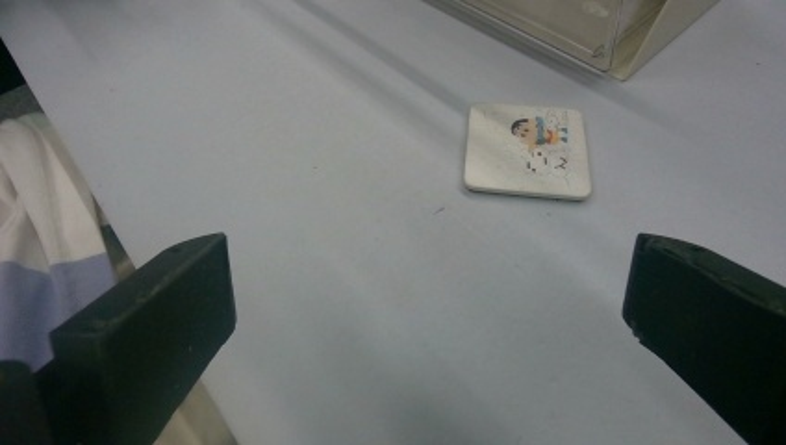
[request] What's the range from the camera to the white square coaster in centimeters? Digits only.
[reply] 20.0
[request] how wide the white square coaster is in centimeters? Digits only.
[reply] 5.8
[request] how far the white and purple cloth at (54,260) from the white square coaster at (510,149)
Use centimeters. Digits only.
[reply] 22.2
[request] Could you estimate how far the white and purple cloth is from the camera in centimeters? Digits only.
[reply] 18.5
